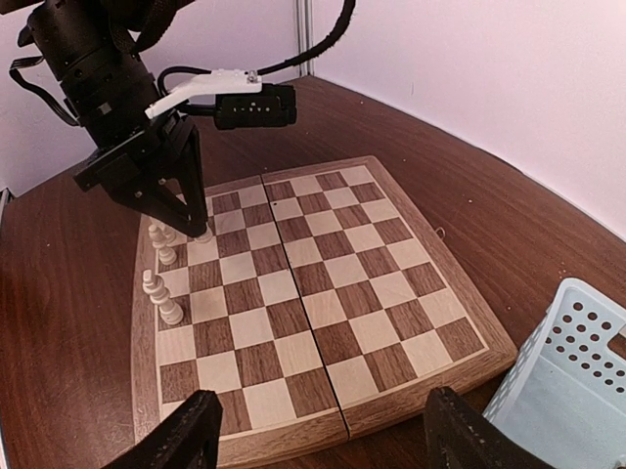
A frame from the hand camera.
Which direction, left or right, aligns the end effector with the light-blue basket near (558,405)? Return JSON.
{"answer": "right"}

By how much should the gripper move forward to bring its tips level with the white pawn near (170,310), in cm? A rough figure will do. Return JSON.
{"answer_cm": 13}

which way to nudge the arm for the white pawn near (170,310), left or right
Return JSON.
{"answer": "left"}

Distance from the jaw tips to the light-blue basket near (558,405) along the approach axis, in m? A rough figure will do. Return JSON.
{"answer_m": 0.06}

